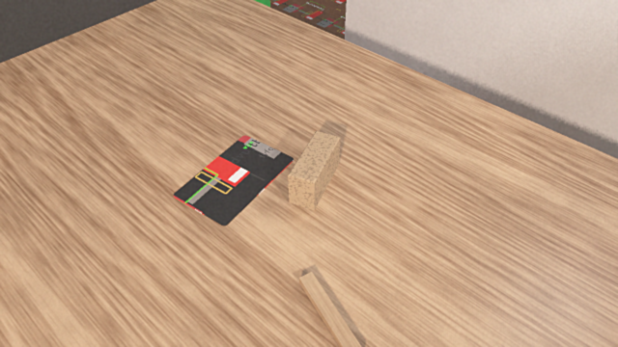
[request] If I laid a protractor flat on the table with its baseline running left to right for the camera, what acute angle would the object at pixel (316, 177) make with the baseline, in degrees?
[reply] 67
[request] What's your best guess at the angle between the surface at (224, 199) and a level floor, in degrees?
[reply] 0
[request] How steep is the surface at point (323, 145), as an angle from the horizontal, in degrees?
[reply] 0
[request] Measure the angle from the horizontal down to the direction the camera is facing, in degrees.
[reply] 45
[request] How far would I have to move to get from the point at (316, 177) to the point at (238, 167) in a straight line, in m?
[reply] 0.08
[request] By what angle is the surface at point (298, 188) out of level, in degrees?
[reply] 90
